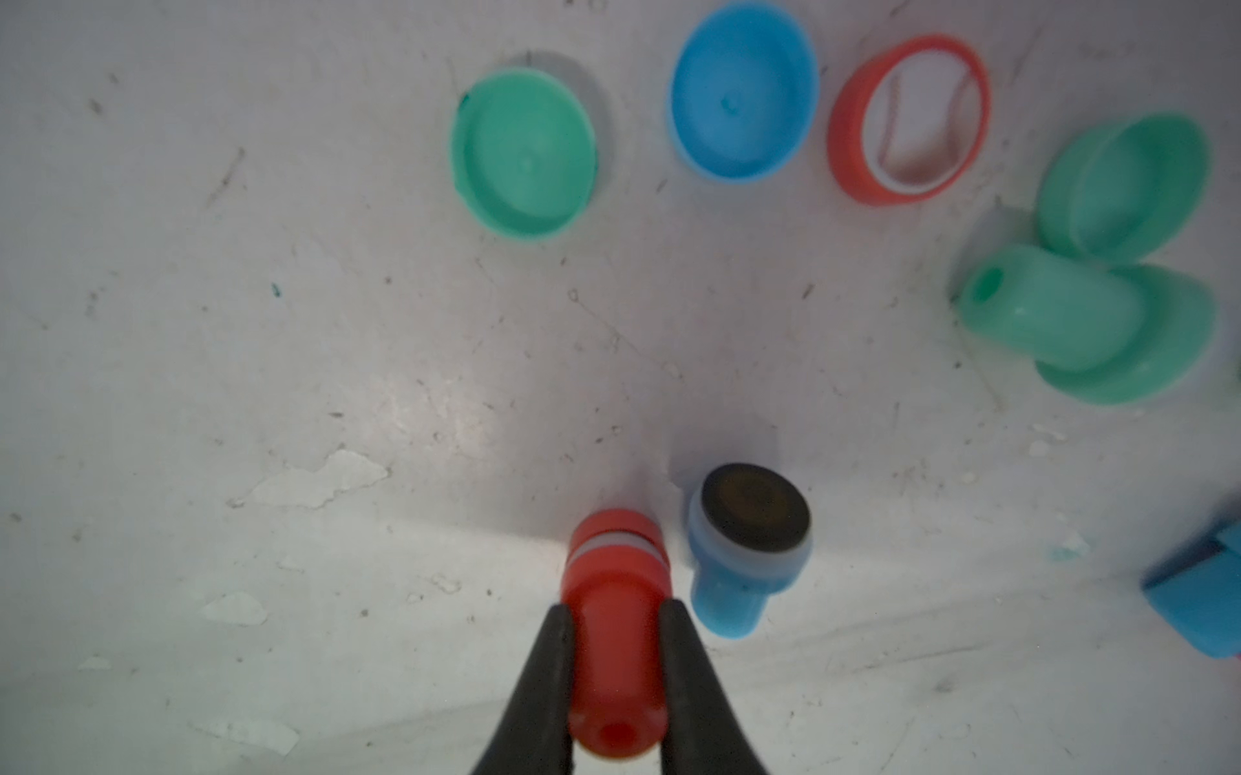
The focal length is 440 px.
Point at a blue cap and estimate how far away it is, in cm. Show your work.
Position in the image: (742, 91)
Edges: (674, 71), (814, 112)
Size in the image = sqrt((814 - 674)^2 + (112 - 71)^2) = 146 px
Physical size: about 2.6 cm
Depth = focal length * physical size / size in the image = 440 * 2.6 / 146 = 7.8 cm
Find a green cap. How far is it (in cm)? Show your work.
Position in the image: (524, 154)
Edges: (450, 153), (597, 153)
Size in the image = 597 - 450 = 147 px
Physical size: about 2.7 cm
Depth = focal length * physical size / size in the image = 440 * 2.7 / 147 = 8.1 cm
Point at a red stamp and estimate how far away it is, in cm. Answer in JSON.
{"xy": [615, 570], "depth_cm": 9.0}
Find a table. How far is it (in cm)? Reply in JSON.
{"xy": [269, 336], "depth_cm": 9.4}
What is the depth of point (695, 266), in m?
0.093
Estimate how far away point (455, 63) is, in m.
0.080
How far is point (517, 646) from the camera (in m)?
0.126
